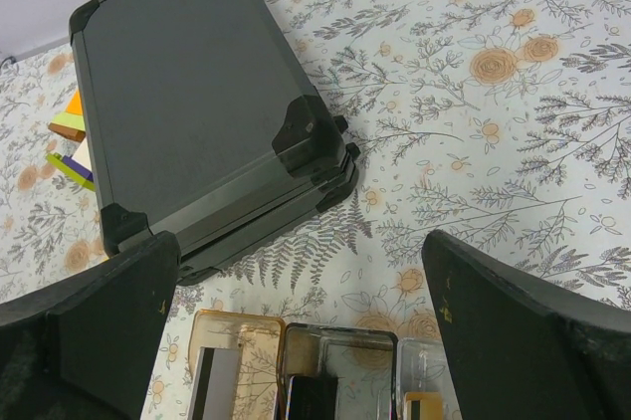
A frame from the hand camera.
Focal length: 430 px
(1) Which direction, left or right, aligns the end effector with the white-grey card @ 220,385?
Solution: left
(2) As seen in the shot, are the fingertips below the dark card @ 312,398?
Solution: no
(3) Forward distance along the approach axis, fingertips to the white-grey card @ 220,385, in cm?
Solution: 1.9 cm
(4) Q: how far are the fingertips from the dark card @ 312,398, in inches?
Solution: 8.3 in
